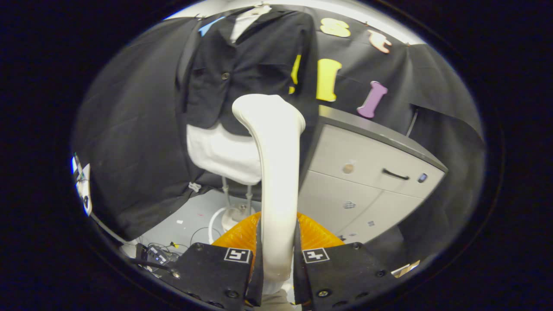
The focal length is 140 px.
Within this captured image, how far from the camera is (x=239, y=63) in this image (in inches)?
11.34

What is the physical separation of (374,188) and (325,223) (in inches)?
10.51

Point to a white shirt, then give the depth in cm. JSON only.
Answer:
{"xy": [222, 153], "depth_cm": 41.0}

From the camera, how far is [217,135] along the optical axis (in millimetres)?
392

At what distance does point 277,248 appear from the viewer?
85 millimetres

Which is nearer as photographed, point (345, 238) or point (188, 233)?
point (345, 238)

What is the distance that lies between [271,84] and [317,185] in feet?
1.169

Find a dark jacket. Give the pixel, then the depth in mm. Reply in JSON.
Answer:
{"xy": [246, 65], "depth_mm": 290}

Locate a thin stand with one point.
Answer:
(226,196)

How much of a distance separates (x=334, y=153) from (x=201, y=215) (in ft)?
4.648

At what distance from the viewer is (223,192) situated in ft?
4.902

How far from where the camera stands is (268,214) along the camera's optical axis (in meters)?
0.105

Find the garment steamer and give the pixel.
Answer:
(274, 172)

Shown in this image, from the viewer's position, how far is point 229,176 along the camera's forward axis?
1.484ft

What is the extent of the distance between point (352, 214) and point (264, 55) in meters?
0.658

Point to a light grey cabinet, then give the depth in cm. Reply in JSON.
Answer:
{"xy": [367, 172], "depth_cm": 32.9}

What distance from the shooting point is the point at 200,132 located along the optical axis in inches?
15.56

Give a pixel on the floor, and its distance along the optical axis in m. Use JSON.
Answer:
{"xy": [190, 211], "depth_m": 1.127}

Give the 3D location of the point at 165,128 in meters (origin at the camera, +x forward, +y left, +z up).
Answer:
(0.756, 0.868, 0.253)

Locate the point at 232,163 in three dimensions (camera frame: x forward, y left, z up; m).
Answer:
(0.423, 0.153, -0.019)

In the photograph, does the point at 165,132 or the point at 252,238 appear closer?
the point at 252,238

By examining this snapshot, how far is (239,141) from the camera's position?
15.67 inches

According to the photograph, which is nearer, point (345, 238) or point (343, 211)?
point (343, 211)
